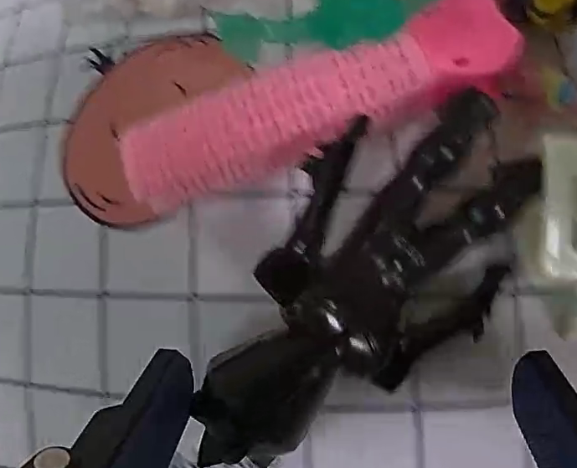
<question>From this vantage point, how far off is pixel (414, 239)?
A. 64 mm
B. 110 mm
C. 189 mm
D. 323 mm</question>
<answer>B. 110 mm</answer>
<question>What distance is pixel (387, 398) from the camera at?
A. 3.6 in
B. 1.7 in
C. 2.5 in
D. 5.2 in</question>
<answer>D. 5.2 in</answer>
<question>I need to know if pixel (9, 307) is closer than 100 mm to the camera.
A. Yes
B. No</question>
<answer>B. No</answer>
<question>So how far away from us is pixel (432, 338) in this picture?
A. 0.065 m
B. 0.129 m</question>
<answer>B. 0.129 m</answer>
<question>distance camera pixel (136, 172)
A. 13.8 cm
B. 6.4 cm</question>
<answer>A. 13.8 cm</answer>
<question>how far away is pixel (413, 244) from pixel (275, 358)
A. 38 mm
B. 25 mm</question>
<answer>A. 38 mm</answer>
